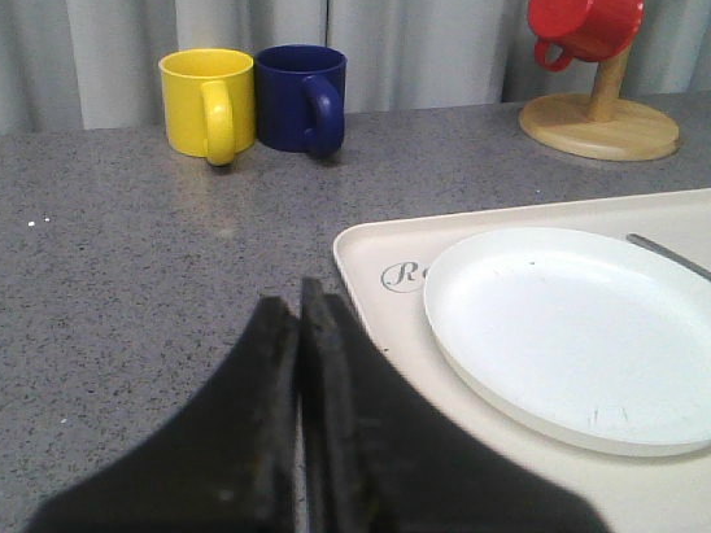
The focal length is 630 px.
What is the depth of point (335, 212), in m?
0.51
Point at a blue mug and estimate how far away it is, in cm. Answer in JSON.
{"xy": [300, 78], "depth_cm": 57.1}
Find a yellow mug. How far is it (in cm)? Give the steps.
Position in the image: (208, 82)
Edge pixels: (164, 109), (254, 104)
Size in the image = sqrt((254 - 164)^2 + (109 - 104)^2) = 90 px
True size: about 8.4 cm
Depth = focal length * true size / size in the image = 630 * 8.4 / 90 = 58.8 cm
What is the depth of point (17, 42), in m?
0.63
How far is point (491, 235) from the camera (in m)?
0.45
